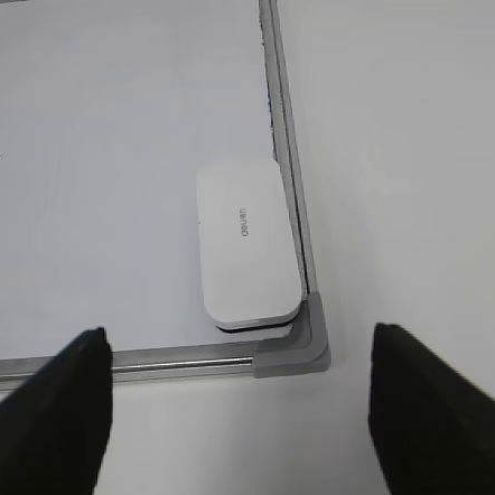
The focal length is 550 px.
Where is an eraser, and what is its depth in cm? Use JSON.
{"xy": [243, 242], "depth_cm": 35.0}
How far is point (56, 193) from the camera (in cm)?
42.6
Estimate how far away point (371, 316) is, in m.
0.351
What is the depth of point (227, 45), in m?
0.512
